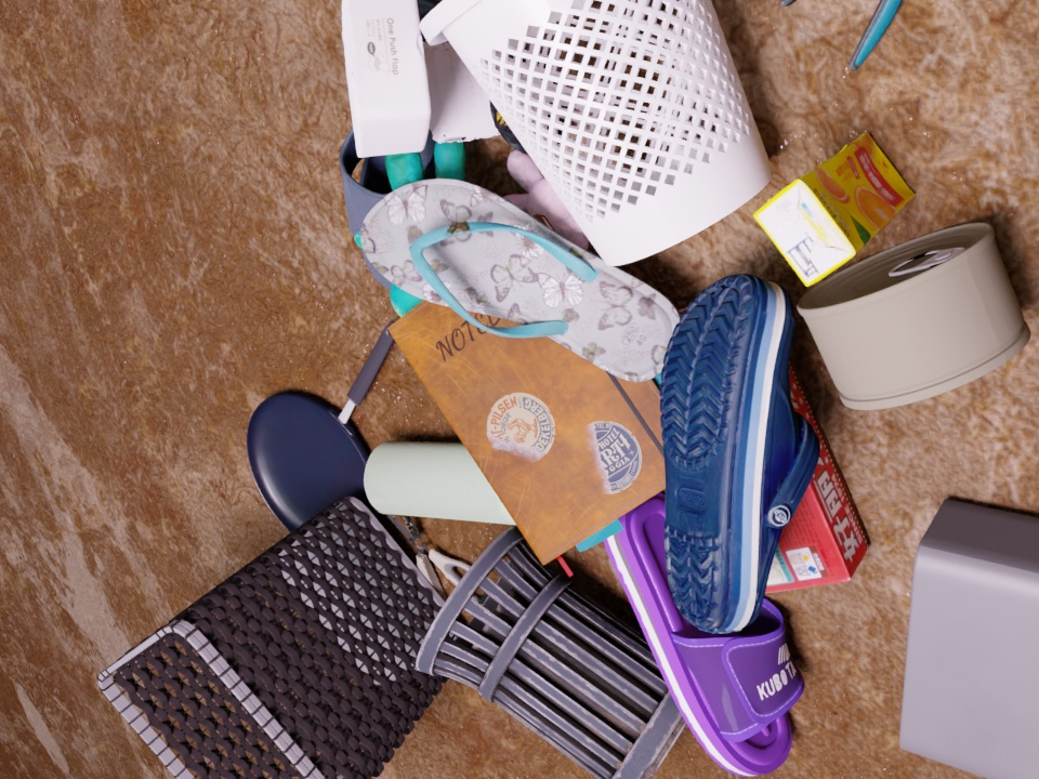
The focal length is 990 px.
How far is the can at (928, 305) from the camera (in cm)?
64.4
